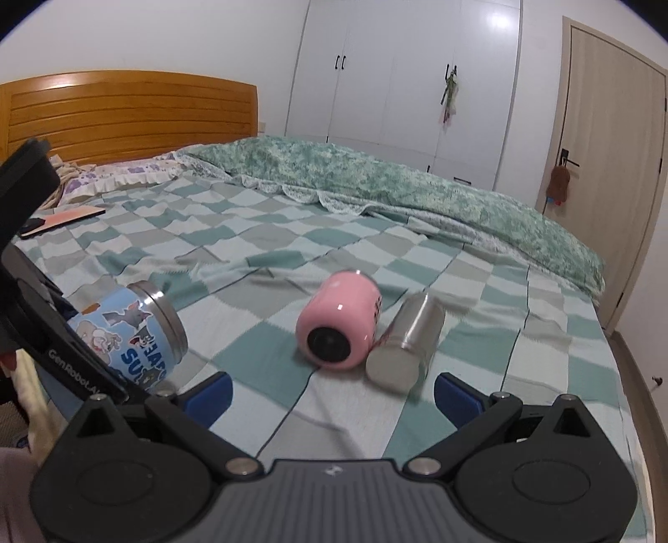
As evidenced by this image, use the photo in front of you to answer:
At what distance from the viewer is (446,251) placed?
742 mm

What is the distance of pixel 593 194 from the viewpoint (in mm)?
1362

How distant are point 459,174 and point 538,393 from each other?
6.067ft

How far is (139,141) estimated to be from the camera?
4.059 feet

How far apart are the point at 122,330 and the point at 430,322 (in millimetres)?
305

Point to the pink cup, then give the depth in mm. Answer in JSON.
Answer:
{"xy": [338, 319], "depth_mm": 300}

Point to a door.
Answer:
(605, 166)

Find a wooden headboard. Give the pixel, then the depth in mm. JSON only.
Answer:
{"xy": [125, 117], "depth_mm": 1094}

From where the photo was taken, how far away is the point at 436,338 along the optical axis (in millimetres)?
340

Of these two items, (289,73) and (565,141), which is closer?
(565,141)

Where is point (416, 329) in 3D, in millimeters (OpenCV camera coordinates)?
(85, 29, 321)

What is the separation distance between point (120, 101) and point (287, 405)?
5.552 ft

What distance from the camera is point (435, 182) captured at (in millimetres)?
929

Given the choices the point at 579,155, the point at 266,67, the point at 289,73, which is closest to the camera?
the point at 579,155

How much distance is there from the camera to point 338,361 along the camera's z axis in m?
0.312

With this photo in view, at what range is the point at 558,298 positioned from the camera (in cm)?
58.8

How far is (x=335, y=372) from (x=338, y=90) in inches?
92.91

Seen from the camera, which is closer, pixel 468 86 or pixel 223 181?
pixel 223 181

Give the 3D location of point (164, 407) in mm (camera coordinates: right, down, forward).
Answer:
(-50, 31, 78)

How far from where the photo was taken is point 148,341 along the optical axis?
18.6 cm

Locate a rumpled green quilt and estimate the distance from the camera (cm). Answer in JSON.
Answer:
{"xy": [375, 183], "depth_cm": 98.4}
